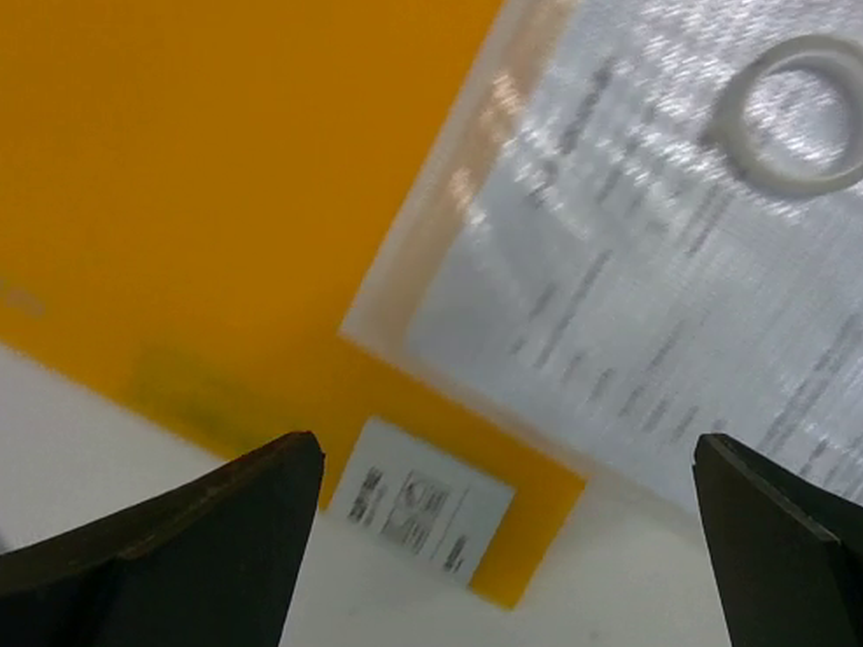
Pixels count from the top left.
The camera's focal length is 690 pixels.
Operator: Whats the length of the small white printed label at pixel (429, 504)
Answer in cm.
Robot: 7
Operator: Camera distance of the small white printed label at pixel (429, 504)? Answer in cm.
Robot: 30
